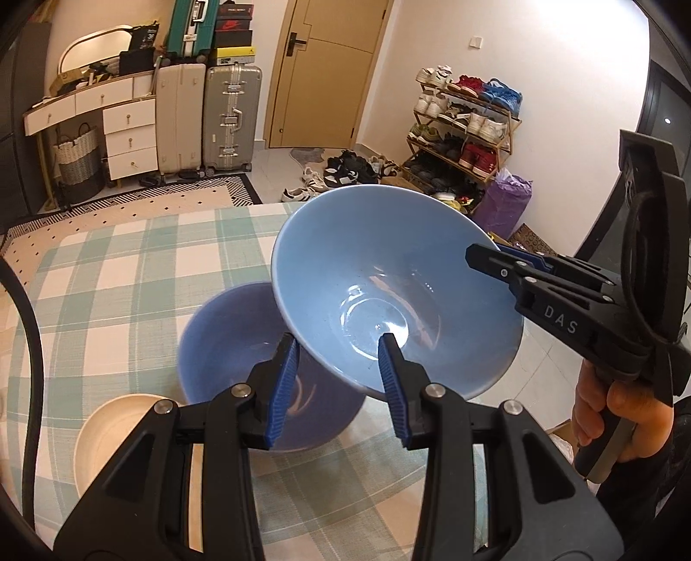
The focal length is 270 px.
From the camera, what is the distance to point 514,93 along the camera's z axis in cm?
123.9

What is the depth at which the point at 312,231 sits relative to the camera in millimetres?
202

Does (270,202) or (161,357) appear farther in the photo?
(270,202)

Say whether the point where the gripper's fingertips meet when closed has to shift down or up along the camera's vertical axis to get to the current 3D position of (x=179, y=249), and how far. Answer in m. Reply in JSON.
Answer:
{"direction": "up", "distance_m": 0.082}

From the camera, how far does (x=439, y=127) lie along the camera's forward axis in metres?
1.911

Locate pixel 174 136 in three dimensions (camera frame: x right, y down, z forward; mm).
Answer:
(-1248, -1035, 1546)

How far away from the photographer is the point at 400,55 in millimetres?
2126

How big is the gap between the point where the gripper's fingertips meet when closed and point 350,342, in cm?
7.6

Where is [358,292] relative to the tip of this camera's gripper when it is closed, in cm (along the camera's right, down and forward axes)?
(1.7, -1.7, 10.0)

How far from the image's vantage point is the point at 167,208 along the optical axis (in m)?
1.496

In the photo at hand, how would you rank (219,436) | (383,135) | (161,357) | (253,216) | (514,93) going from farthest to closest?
(383,135)
(514,93)
(253,216)
(161,357)
(219,436)

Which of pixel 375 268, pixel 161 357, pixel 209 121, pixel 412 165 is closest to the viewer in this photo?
pixel 375 268

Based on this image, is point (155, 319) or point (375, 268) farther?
point (155, 319)

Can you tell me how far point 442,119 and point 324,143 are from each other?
1.635 meters

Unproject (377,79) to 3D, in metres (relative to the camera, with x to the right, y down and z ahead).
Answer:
(0.458, -2.276, 2.520)

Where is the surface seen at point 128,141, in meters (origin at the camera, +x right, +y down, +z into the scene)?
(-1.587, -0.982, 1.342)

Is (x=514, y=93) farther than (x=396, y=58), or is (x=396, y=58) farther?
(x=396, y=58)

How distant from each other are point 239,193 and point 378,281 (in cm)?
183.6

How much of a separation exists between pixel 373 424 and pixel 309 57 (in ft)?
9.772

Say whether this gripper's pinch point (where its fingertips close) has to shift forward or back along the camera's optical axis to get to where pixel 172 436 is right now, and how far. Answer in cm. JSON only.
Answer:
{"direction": "back", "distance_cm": 7.3}

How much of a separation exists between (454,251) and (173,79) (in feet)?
6.887

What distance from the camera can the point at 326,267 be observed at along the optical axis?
0.704 feet

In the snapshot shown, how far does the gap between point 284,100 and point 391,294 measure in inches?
111.41

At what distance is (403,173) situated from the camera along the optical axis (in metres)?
2.275

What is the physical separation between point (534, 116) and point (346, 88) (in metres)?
2.037

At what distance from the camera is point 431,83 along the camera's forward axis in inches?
64.30

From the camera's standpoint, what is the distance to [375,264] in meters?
0.241
